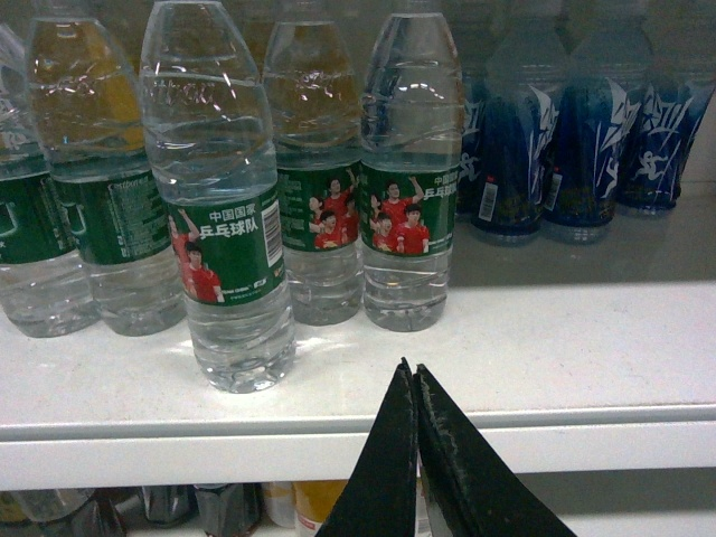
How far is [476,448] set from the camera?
0.072m

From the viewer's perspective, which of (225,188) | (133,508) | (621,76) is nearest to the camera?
(225,188)

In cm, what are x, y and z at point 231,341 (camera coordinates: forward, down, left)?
(24.6, 3.4, 7.4)

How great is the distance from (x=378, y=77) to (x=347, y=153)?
0.151 feet

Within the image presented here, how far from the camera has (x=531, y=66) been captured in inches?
14.40

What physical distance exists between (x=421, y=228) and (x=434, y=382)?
0.616 feet

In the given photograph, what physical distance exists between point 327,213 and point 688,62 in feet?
1.273

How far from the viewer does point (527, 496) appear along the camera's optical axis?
6.4cm

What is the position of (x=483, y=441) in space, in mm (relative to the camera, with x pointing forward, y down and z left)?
(76, 28, -20)

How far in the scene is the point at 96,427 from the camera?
248mm

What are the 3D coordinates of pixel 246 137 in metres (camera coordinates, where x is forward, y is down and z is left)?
(0.208, -0.066, 0.055)

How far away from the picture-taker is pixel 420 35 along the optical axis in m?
0.238

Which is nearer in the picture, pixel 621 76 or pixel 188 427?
pixel 188 427

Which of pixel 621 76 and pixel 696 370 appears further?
pixel 621 76

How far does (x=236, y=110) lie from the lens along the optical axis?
0.202 metres

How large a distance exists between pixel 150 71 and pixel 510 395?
250 millimetres

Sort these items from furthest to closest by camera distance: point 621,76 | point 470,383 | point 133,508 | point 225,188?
point 133,508, point 621,76, point 470,383, point 225,188

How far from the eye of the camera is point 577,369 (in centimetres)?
28.3

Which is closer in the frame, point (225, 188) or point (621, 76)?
point (225, 188)

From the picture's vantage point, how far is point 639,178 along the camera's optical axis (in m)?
0.475

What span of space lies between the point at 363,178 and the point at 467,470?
0.227 meters

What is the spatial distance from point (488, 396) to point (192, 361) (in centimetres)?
18.8

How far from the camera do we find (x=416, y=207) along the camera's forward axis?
0.265m
